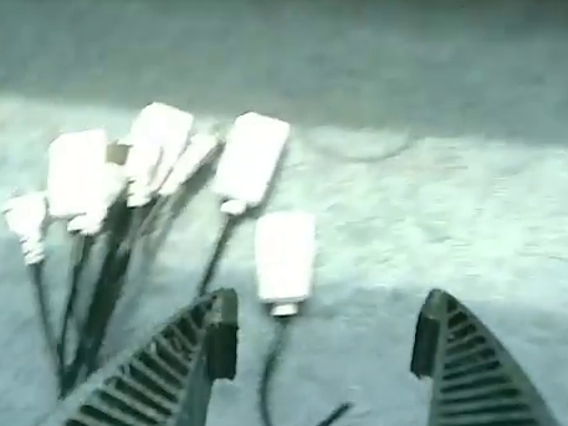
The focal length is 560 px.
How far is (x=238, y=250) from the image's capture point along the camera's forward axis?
1.091 ft

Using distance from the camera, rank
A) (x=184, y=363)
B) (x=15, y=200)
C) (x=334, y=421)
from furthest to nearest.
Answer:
(x=15, y=200) → (x=334, y=421) → (x=184, y=363)

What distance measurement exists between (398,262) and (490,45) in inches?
5.97

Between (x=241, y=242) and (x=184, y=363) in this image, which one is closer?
(x=184, y=363)

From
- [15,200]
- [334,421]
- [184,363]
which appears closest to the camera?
[184,363]

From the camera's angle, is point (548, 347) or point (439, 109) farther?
point (439, 109)

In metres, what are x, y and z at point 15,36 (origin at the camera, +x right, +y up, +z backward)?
(-0.174, 0.114, -0.362)

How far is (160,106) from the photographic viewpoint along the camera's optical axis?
0.350m

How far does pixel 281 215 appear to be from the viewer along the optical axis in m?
0.316

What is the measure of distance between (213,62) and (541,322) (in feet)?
0.822

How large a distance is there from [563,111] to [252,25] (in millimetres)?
201

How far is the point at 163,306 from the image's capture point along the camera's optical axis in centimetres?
32.6

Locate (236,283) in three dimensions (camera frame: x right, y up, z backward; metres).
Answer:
(-0.028, -0.042, -0.328)

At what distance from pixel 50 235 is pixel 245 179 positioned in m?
0.123

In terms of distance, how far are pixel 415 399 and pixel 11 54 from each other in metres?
0.326

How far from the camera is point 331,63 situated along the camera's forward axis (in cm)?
35.4

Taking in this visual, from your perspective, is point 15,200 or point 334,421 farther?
point 15,200

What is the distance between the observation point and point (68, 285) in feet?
1.081

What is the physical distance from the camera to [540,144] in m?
0.343

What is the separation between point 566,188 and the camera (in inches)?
13.30

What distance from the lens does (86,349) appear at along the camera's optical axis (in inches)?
12.56

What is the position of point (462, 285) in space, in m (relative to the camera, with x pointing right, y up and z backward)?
(0.104, -0.042, -0.327)

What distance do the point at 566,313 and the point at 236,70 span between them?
0.799 ft
